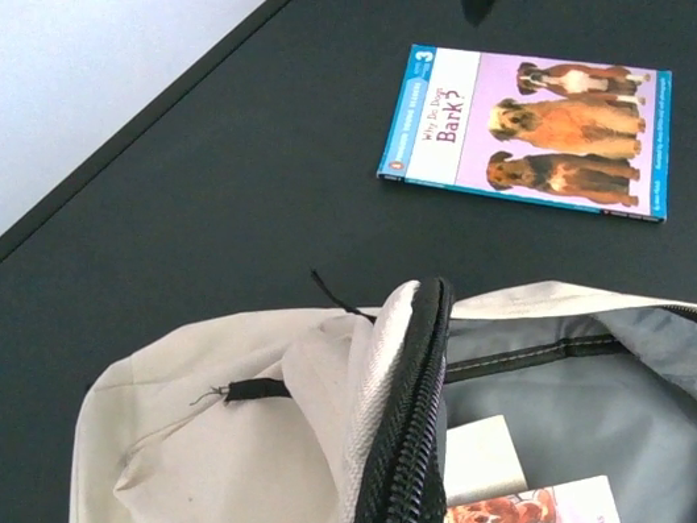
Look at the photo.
Input: Seen from the camera, which is farther off, the top book near 535,131 or the bag?
Output: The top book
Input: What's your best estimate of how long the top book near 535,131 is? No need to be exact.
Output: 23 cm
